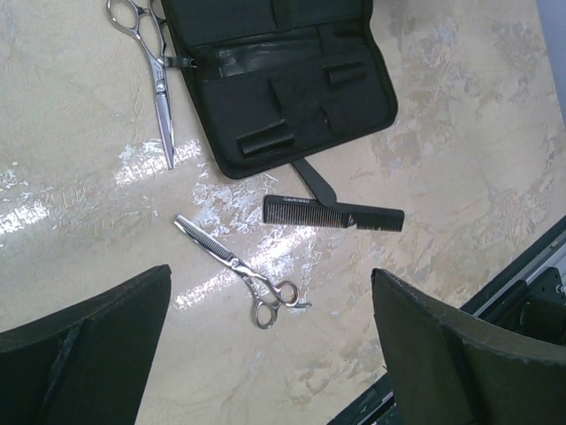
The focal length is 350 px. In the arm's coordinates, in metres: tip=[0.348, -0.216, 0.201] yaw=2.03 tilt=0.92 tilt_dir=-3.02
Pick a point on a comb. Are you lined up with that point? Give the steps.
Comb: pixel (281, 210)
Spot straight below the gripper: (196, 243)
Error right in the image ≈ 0.085 m
Error up in the image ≈ 0.033 m
Image right, in the arm's axes = (cos(yaw), sin(yaw)) = (cos(2.03), sin(2.03)) = (-0.443, 0.896)
Image up, in the arm's axes = (-sin(yaw), cos(yaw)) = (-0.896, -0.443)
Move = error right × image right + error up × image up = 0.085 × (-0.443, 0.896) + 0.033 × (-0.896, -0.443) = (-0.067, 0.062) m
New position = tip + move = (0.348, -0.216) + (-0.067, 0.062) = (0.281, -0.154) m
Distance to move = √((-0.067)² + 0.062²) = 0.091 m
Lined up (within 0.02 m)? 0.091 ≥ 0.02, so no
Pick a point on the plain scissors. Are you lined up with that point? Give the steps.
Plain scissors: pixel (156, 62)
Spot straight below the gripper: (196, 243)
Error right in the image ≈ -0.037 m
Error up in the image ≈ 0.159 m
Image right, in the arm's axes = (cos(yaw), sin(yaw)) = (cos(2.03), sin(2.03)) = (-0.443, 0.896)
Image up, in the arm's axes = (-sin(yaw), cos(yaw)) = (-0.896, -0.443)
Move = error right × image right + error up × image up = -0.037 × (-0.443, 0.896) + 0.159 × (-0.896, -0.443) = (-0.126, -0.104) m
New position = tip + move = (0.348, -0.216) + (-0.126, -0.104) = (0.222, -0.320) m
Distance to move = √((-0.126)² + (-0.104)²) = 0.163 m
Lined up (within 0.02 m)? 0.163 ≥ 0.02, so no
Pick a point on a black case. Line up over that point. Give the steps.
Black case: pixel (287, 80)
Spot straight below the gripper: (196, 243)
Error right in the image ≈ 0.085 m
Error up in the image ≈ 0.160 m
Image right, in the arm's axes = (cos(yaw), sin(yaw)) = (cos(2.03), sin(2.03)) = (-0.443, 0.896)
Image up, in the arm's axes = (-sin(yaw), cos(yaw)) = (-0.896, -0.443)
Move = error right × image right + error up × image up = 0.085 × (-0.443, 0.896) + 0.160 × (-0.896, -0.443) = (-0.181, 0.005) m
New position = tip + move = (0.348, -0.216) + (-0.181, 0.005) = (0.167, -0.211) m
Distance to move = √((-0.181)² + 0.005²) = 0.181 m
Lined up to begin with (within 0.02 m)? 0.181 ≥ 0.02, so no
